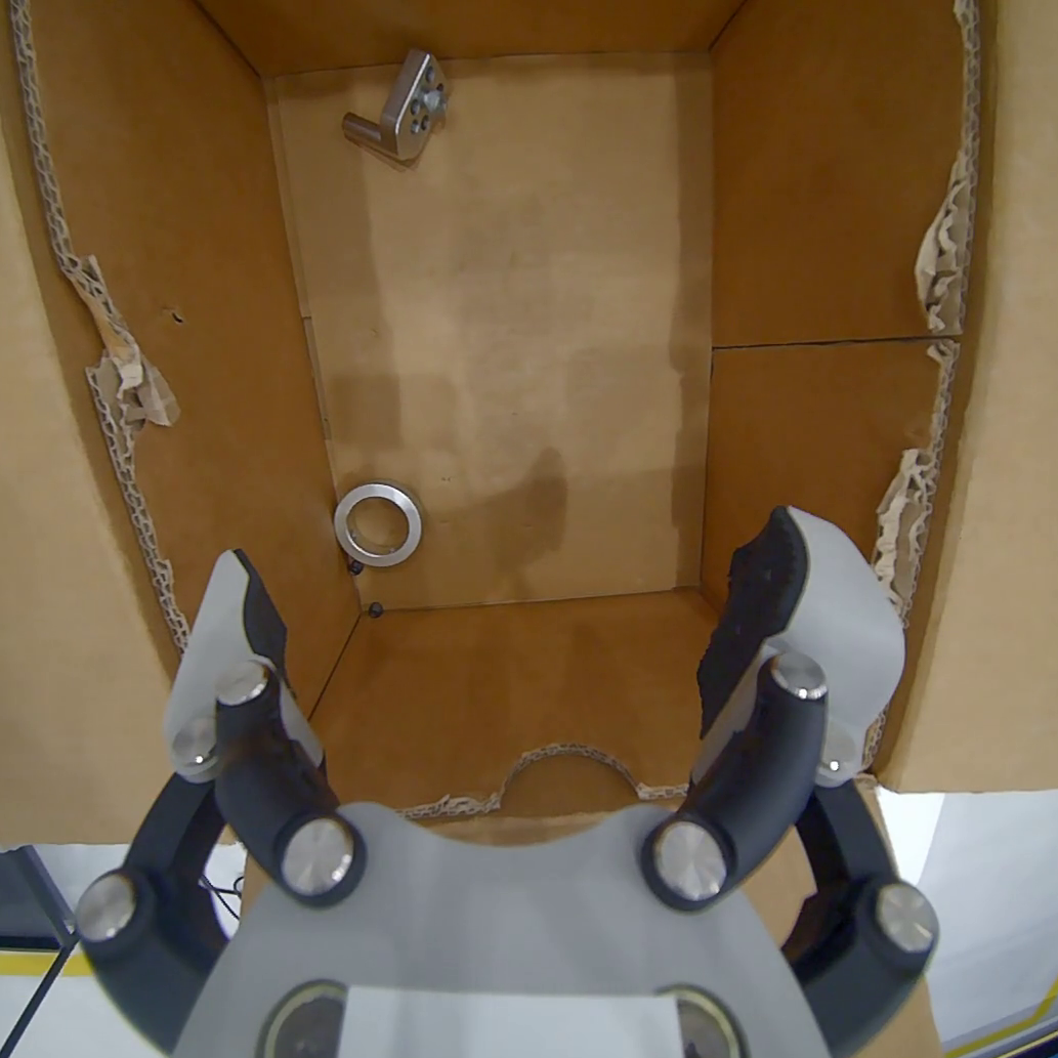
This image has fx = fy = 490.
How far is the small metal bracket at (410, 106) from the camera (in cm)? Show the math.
True size ≈ 4.7 cm
Opposite edges: (369, 147), (444, 74)
Size in the image = √((444 − 369)² + (147 − 74)²) = 105 px
Distance = focal length × true size ÷ size in the image = 490 × 4.7 ÷ 105 = 21.9 cm
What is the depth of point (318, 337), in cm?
25.5
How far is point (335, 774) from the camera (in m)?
0.188
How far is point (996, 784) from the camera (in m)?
0.159
